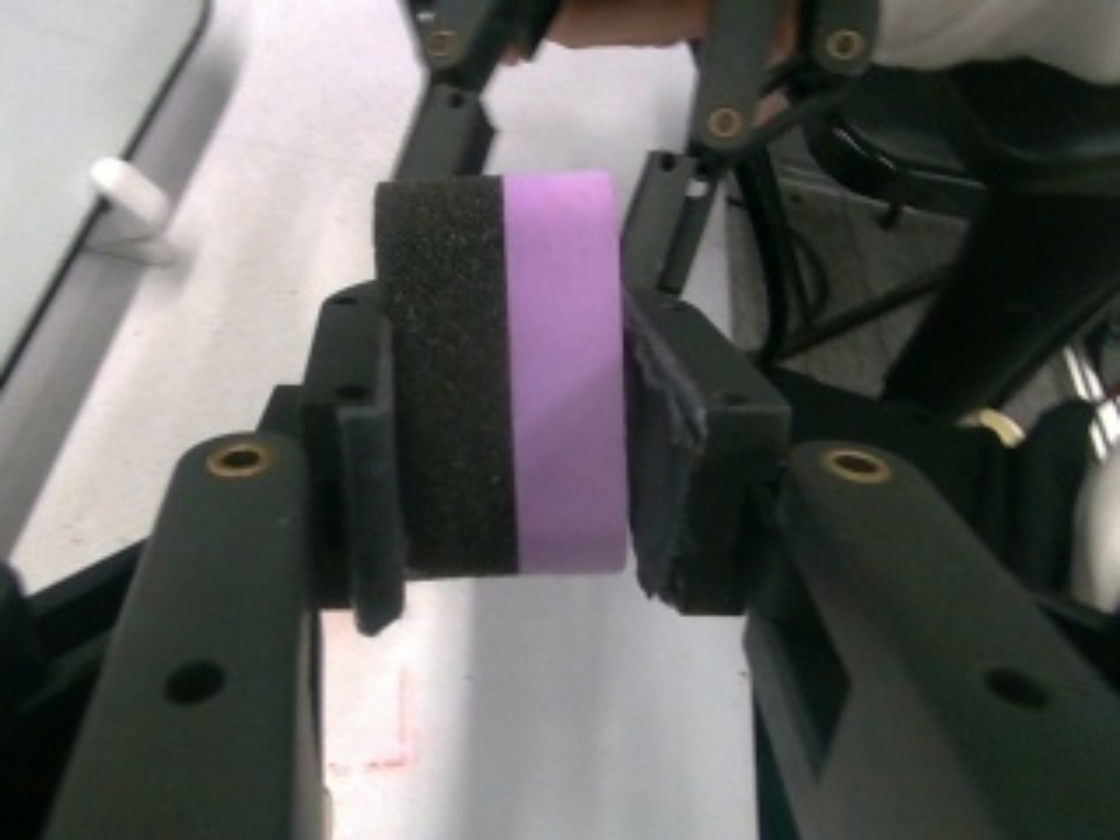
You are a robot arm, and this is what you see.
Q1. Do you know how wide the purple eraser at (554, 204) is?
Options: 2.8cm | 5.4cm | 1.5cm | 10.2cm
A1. 1.5cm

